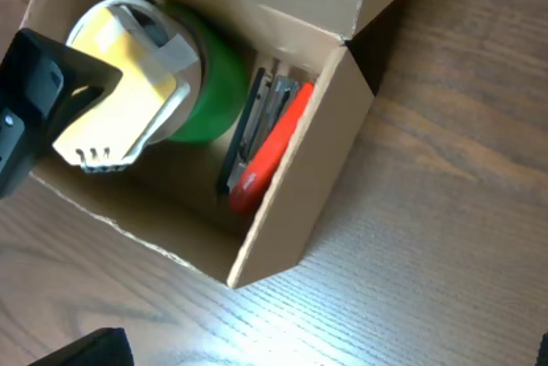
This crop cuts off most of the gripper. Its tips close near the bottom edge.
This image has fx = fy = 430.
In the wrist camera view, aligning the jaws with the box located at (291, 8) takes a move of 0.8 inches left and 2.7 inches up.
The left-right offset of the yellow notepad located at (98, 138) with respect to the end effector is 4.8 inches left.
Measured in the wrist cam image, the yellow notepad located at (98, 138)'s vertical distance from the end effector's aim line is 0.3 inches up.
